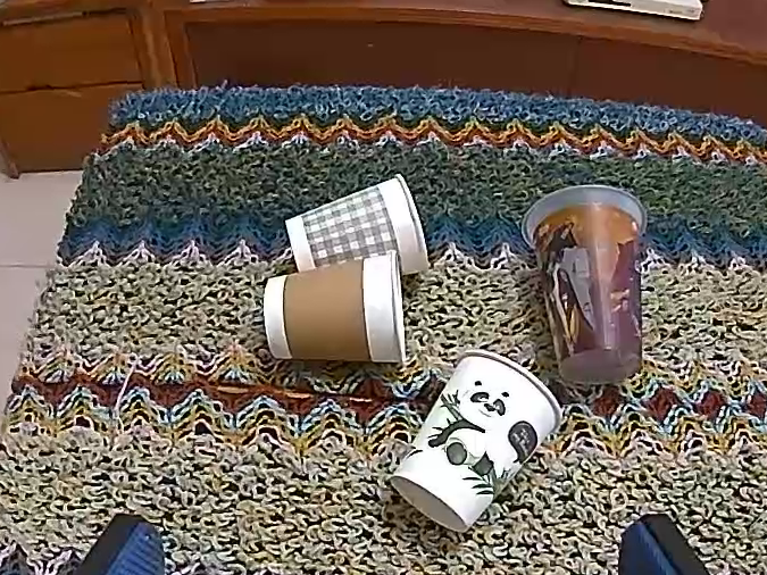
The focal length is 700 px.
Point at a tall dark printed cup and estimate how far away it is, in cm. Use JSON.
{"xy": [588, 285], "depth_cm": 41.8}
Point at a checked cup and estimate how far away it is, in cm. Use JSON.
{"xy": [357, 225], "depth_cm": 44.3}
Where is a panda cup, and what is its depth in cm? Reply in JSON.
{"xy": [476, 441], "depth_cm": 35.9}
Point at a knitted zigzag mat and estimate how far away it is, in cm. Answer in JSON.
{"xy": [269, 490], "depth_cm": 40.3}
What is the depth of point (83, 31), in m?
1.18
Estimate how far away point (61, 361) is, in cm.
45.0
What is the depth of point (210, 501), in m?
0.40
